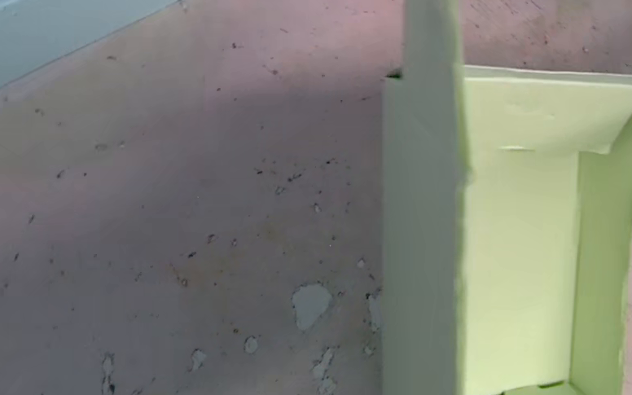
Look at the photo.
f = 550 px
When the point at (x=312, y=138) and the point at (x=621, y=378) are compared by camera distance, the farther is the point at (x=312, y=138).
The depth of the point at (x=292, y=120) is 32 centimetres.
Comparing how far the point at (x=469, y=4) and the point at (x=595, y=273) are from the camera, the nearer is the point at (x=595, y=273).
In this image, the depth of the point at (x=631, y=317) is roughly 28 centimetres.
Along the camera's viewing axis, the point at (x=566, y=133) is 22 centimetres out.
